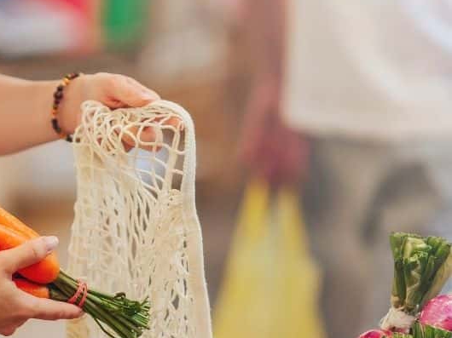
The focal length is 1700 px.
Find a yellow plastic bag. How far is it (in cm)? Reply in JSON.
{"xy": [266, 307], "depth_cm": 310.4}
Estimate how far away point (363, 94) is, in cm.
270.3
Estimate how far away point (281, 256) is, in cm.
307.6
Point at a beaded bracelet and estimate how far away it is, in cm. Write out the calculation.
Location: (57, 105)
Opposite edges: (57, 134), (66, 75)
Size in pixels = √((66 − 57)² + (134 − 75)²) = 60 px
Real size ≈ 6.5 cm
Distance from the camera = focal length × real size / size in pixels = 1700 × 6.5 / 60 = 184.2 cm
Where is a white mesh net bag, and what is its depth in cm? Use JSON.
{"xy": [142, 265], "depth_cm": 168.5}
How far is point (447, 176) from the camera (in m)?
2.623
